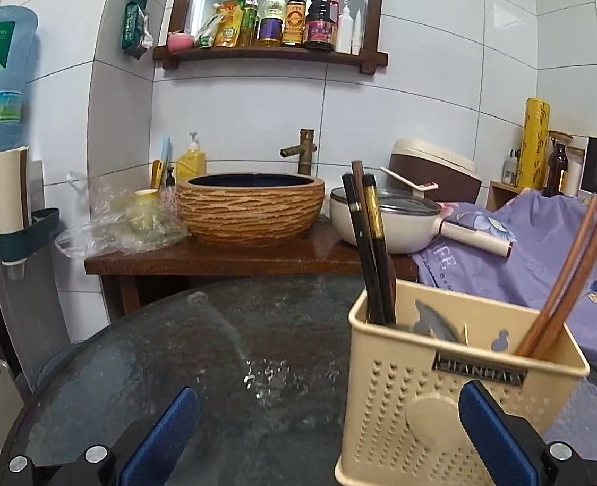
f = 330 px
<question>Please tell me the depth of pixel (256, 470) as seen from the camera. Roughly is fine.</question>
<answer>22 cm</answer>
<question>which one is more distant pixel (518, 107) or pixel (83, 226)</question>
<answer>Pixel (518, 107)</answer>
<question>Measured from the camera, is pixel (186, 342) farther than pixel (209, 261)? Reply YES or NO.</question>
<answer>NO</answer>
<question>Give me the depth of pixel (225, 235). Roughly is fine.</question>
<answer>73 cm</answer>
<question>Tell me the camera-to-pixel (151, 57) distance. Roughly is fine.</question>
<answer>90 cm</answer>
